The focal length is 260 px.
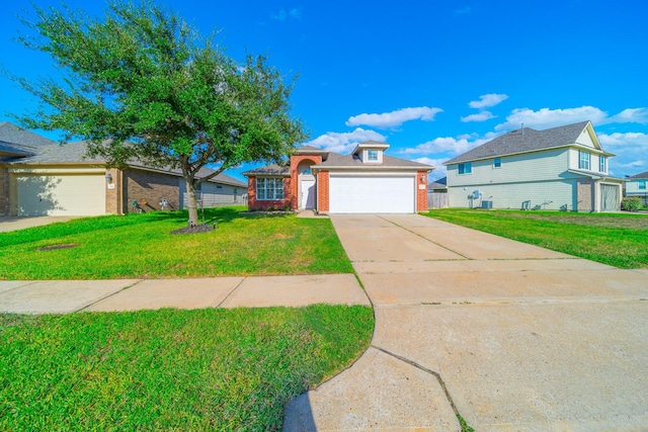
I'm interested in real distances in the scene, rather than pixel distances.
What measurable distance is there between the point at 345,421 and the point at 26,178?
21.3 meters

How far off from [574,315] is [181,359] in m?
4.27

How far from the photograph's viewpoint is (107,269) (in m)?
4.93

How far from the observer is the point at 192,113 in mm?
7598

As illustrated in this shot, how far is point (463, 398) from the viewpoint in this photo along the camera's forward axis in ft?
6.07

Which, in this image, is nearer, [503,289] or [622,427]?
[622,427]

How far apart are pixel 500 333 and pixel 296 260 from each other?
3735 millimetres

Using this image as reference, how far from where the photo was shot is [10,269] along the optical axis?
492 cm

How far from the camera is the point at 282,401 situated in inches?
71.0

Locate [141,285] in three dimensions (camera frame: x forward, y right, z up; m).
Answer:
(4.18, -2.96, -1.13)

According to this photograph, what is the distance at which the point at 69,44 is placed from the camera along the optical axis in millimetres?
7246

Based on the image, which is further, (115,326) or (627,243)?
(627,243)

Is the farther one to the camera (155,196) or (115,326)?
(155,196)

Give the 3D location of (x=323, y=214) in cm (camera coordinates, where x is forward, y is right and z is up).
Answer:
(1465, -3, 6)

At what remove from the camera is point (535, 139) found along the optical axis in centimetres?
2175

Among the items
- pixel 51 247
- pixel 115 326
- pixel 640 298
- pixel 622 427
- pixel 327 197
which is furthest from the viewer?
pixel 327 197

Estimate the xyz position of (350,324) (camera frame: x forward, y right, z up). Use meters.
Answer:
(2.82, 0.29, -1.19)

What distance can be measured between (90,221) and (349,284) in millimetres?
13688

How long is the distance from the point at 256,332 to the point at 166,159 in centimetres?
1027

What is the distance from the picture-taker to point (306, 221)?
39.4 feet

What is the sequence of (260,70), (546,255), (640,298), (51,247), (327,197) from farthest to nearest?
(327,197) > (260,70) > (51,247) > (546,255) > (640,298)

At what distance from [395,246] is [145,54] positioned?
30.0 feet

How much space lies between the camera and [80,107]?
298 inches
